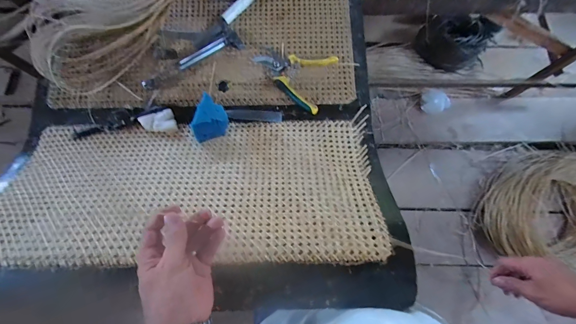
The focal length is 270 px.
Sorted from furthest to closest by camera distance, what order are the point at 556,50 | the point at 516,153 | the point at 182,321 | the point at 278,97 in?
the point at 516,153 → the point at 556,50 → the point at 278,97 → the point at 182,321

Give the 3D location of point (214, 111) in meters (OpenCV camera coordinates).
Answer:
(-0.145, -0.099, 0.529)

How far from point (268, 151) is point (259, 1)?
378mm

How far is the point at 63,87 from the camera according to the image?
23.35 inches

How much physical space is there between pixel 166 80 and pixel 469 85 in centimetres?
143.0

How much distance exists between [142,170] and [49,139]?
0.250 m

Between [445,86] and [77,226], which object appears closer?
[77,226]

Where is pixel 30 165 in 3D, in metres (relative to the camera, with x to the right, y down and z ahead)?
(-0.516, 0.007, 0.532)

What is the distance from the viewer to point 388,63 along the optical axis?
4.410 ft

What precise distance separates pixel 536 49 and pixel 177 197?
1.624 meters

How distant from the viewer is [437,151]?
132.1cm

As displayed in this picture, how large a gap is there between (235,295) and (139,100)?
46.7cm

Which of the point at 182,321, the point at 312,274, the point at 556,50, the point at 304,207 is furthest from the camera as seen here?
the point at 556,50

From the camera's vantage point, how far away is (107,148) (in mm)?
547

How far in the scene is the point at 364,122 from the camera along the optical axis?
58.4 cm

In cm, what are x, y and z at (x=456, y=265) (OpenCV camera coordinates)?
(76.5, 47.1, 121.7)

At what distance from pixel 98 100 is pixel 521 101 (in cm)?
176.9

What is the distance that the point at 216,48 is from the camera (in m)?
0.613

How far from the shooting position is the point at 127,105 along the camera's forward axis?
23.30 inches

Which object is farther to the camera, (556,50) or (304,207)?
(556,50)

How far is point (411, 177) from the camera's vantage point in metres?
1.351

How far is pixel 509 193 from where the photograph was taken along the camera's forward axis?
119.5 centimetres

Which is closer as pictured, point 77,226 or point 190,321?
point 190,321
